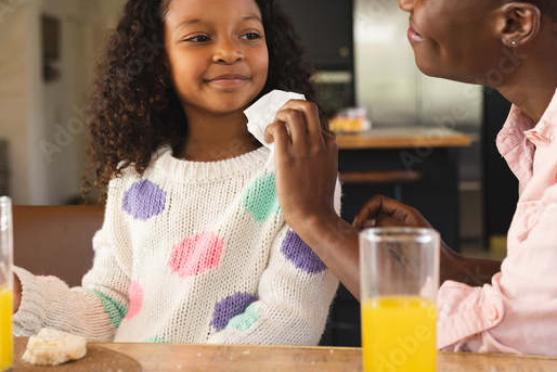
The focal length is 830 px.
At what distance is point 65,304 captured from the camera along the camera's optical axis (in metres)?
1.30

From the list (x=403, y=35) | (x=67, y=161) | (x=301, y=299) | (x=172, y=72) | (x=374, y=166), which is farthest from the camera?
(x=67, y=161)

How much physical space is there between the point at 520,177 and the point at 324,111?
536 millimetres

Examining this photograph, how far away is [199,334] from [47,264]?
0.33m

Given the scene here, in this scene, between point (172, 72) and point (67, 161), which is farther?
point (67, 161)

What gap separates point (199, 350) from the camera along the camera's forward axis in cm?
91

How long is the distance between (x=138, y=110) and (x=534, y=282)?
932 mm

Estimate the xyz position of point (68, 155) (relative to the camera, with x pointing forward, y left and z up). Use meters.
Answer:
(8.17, 2.01, 0.30)

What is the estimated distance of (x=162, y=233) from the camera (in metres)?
1.45

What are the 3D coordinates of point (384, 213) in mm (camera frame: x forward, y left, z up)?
(1263, -162, -41)

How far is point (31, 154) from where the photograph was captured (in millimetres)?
6910

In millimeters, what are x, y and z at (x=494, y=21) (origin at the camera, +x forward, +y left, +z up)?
(1049, -280, 213)

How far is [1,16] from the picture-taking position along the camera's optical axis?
260 inches

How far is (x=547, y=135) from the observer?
1.07 meters

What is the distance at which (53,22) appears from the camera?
24.8 feet

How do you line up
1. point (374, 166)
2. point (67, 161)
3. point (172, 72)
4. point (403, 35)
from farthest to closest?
point (67, 161) → point (403, 35) → point (374, 166) → point (172, 72)

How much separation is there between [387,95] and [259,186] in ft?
17.5

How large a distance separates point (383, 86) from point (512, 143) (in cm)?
548

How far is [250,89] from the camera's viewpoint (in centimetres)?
148

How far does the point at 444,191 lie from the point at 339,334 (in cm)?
110

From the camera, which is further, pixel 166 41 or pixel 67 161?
pixel 67 161

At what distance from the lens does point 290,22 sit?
1.74 metres

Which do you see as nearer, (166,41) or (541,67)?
(541,67)
